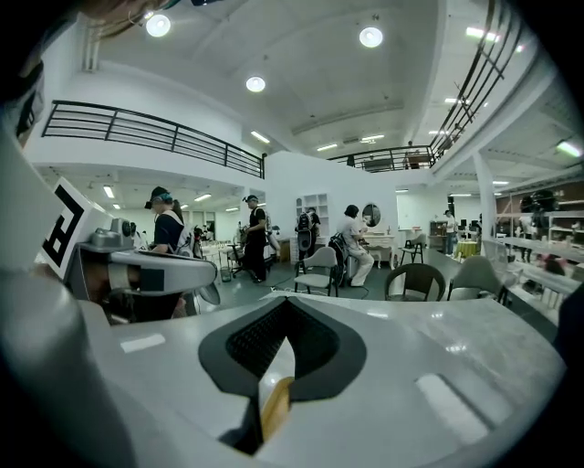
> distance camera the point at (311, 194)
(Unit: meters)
Roughly 3.606 meters.
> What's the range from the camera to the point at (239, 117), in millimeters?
Roughly 3737 millimeters.
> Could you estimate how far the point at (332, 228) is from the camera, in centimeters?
Roughly 331.8 centimeters.
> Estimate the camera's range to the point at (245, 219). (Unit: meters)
Roughly 4.000 meters.
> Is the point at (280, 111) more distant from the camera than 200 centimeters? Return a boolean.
True
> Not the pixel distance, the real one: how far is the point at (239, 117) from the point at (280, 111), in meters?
Roughly 1.860 meters.
